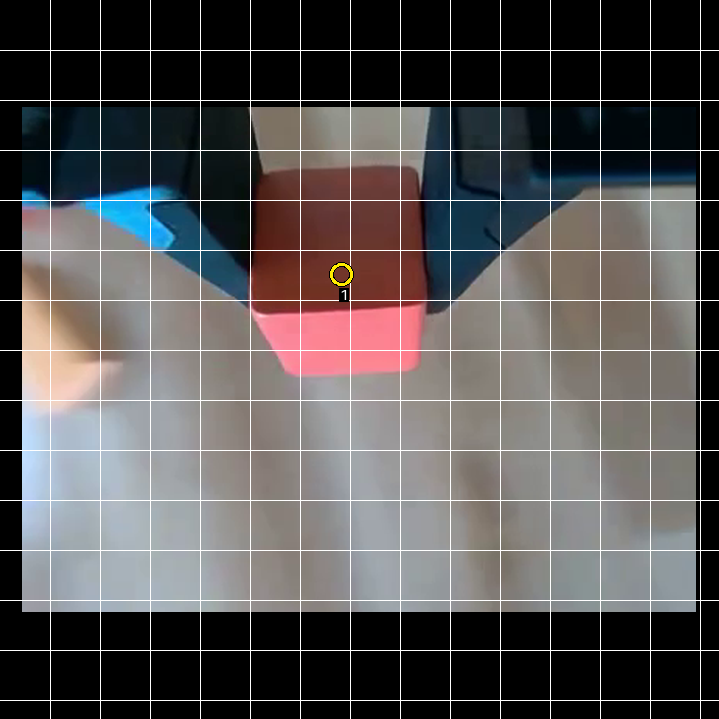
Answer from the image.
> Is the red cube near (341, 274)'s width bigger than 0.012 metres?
yep
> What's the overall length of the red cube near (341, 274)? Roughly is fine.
Probably 0.04 metres.
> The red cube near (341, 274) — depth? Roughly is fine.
The depth is 0.08 metres.
